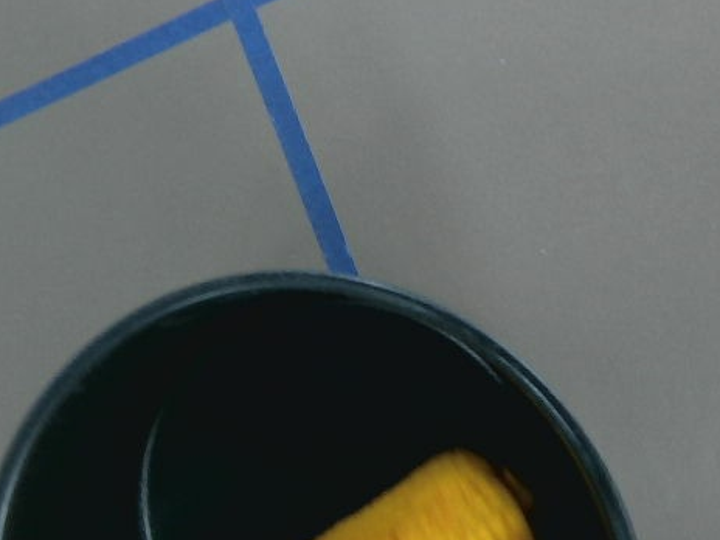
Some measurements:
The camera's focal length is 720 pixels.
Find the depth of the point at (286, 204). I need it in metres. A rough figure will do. Around 0.27 m.
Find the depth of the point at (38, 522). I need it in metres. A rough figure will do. Around 0.21 m.
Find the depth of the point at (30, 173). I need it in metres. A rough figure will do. Around 0.28 m.
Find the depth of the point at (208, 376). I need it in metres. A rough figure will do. Around 0.26 m.
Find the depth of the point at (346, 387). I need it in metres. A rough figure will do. Around 0.25 m.
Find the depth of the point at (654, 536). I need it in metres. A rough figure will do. Around 0.26 m.
